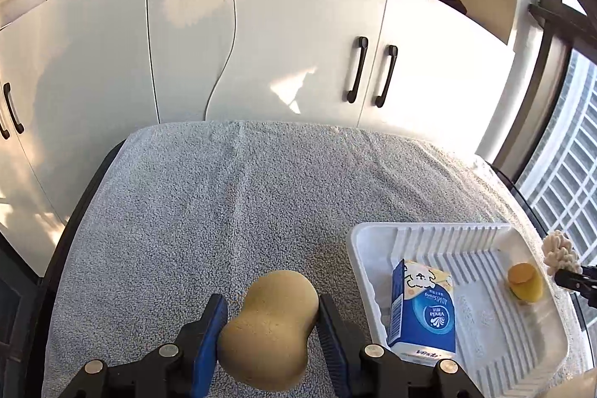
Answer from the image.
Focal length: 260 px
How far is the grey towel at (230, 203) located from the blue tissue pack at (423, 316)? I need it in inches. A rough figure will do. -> It's about 8 inches.
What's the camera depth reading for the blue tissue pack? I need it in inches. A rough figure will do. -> Estimated at 6 inches.
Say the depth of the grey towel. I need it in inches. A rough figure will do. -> Approximately 10 inches.
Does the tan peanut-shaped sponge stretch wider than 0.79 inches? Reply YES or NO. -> YES.
